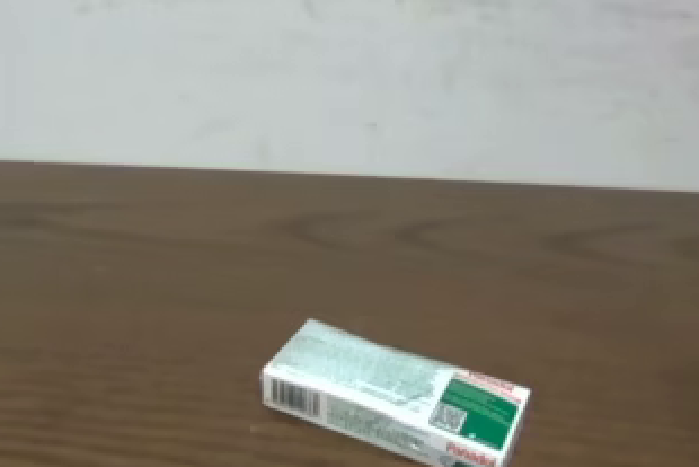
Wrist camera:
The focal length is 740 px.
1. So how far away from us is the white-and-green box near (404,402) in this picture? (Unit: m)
0.332 metres
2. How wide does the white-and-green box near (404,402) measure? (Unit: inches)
1.8 inches
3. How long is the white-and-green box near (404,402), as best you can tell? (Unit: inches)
4.6 inches
